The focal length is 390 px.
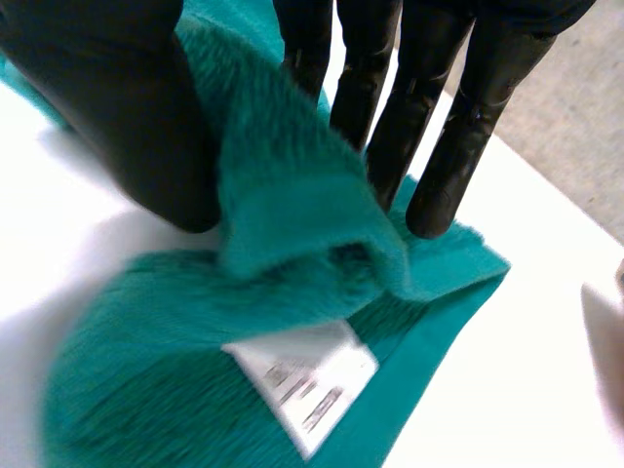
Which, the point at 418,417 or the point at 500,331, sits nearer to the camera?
the point at 418,417

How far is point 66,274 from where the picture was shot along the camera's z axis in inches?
4.50

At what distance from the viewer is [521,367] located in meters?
0.197

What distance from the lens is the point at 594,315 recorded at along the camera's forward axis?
288mm

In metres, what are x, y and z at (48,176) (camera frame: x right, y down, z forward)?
(-0.089, -0.018, 0.130)

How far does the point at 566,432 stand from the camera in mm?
180

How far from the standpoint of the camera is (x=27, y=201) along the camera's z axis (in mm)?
121

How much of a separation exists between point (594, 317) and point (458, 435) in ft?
0.690

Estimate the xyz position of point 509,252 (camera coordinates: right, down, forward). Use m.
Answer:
(0.151, 0.016, 0.287)

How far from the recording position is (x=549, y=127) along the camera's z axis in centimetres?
51.7

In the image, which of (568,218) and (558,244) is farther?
(568,218)

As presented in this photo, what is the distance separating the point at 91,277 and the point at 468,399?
0.154m

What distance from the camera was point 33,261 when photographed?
111mm

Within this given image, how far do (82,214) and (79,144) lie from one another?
1.34 inches

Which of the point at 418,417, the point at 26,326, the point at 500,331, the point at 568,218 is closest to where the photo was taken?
the point at 26,326

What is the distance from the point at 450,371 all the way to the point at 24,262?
165 mm

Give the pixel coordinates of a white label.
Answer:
[301,375]

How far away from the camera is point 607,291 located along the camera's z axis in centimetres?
34.6
